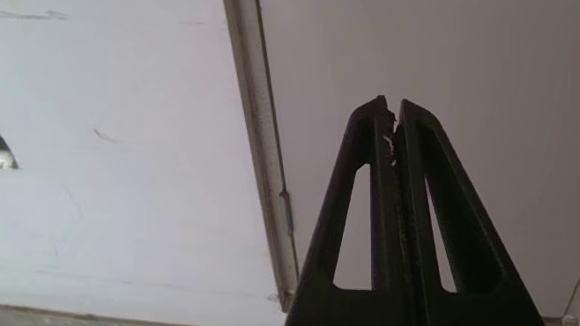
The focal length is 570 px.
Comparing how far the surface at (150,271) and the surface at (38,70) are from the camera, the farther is the surface at (150,271).
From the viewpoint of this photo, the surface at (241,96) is 770 mm away.
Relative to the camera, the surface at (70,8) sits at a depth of 722 mm.
